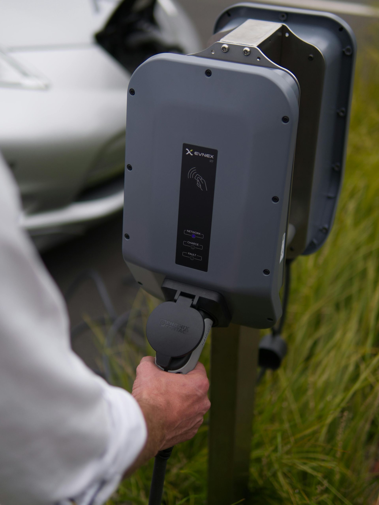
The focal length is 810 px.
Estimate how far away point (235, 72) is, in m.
1.040
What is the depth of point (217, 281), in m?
1.143
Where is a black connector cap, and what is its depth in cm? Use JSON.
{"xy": [174, 330], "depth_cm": 115.6}
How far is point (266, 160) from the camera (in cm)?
105.5
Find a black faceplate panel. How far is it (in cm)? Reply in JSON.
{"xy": [195, 206], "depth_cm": 112.0}
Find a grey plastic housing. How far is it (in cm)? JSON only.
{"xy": [238, 185], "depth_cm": 108.0}
